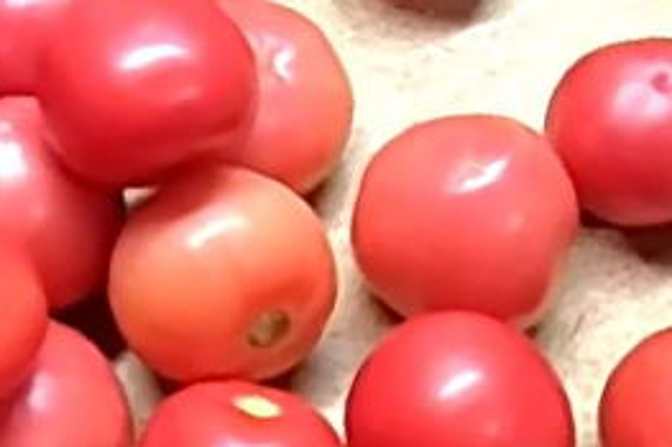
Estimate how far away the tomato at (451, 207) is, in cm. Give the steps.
Edges: (350, 223), (578, 223)
True size ≈ 7.5 cm
Apparent size = 578 − 350 = 228 px
Focal length ≈ 1540 px
Distance = focal length × true size ÷ apparent size = 1540 × 7.5 ÷ 228 = 50.7 cm
